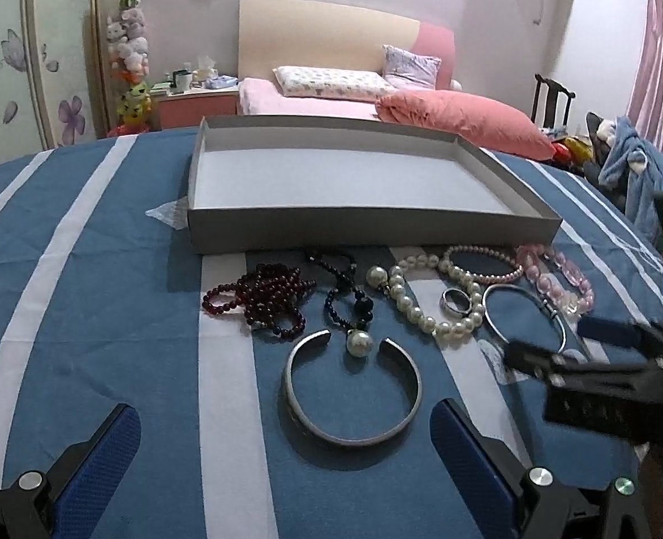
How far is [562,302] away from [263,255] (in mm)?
244

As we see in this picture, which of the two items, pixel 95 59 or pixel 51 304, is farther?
pixel 95 59

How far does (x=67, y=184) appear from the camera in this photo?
0.28 meters

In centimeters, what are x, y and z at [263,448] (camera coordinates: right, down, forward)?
(-2.7, 7.6, 13.2)

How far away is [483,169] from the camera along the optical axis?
1.297ft

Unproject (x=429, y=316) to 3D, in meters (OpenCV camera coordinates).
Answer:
(0.058, 0.026, 0.199)

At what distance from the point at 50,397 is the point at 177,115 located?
1993 millimetres

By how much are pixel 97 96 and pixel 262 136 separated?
207.3cm

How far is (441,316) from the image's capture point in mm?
211

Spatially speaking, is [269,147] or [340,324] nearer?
[340,324]

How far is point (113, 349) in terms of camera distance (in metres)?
0.15

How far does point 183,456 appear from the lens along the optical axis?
122 mm

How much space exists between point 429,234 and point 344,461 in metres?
0.18

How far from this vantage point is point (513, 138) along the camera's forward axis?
4.120ft

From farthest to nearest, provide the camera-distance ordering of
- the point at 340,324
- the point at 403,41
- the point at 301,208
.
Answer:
the point at 403,41 → the point at 301,208 → the point at 340,324

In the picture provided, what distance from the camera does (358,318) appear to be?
0.20 m

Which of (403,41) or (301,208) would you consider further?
(403,41)

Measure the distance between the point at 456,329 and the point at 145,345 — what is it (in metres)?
0.17

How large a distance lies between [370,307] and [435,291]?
5.6 centimetres

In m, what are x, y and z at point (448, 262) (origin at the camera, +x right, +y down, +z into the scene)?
(0.085, -0.007, 0.243)

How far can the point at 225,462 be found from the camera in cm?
12.4

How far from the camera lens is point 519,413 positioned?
0.16 meters

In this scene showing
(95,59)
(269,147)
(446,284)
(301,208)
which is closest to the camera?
(301,208)
